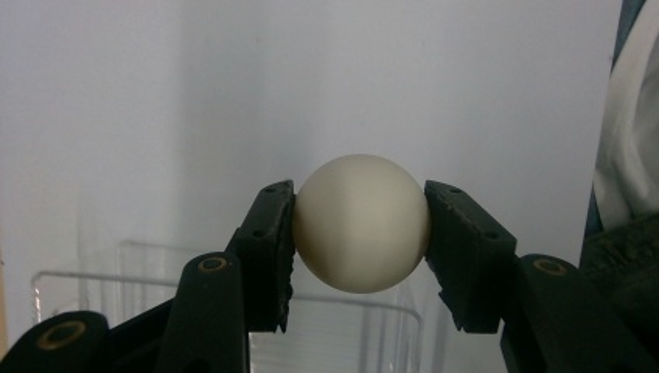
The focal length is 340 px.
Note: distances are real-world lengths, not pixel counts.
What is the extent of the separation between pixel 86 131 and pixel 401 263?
12.70 inches

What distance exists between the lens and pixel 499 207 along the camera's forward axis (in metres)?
0.26

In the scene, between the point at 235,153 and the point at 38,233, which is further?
the point at 38,233

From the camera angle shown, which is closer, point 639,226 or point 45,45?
point 45,45

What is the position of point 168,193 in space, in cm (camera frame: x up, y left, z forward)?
(-0.6, 14.0, 29.3)

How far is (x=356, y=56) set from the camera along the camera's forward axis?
0.847 ft

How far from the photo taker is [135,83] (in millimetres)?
282

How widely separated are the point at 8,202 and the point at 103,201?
9.7cm

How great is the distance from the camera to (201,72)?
0.901 ft

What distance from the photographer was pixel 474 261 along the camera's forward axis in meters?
0.06

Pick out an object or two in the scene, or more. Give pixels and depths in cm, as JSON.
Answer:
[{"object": "white ball", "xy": [361, 221], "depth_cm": 7.7}]

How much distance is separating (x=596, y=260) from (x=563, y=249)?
161 mm

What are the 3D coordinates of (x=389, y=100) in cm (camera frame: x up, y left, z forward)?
(6.7, -4.6, 25.9)

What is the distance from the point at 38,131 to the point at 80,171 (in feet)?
0.17

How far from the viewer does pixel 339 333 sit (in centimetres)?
28.9

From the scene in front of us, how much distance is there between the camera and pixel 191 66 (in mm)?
275

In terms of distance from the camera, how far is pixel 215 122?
279 mm
